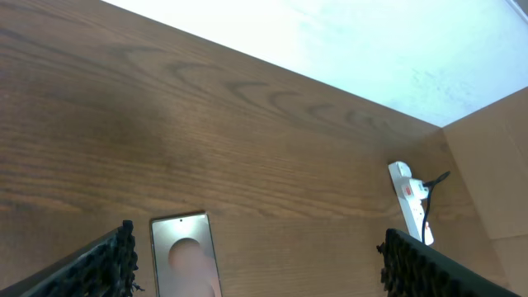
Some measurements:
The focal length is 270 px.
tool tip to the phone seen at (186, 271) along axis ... 16.5 centimeters
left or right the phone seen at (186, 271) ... Left
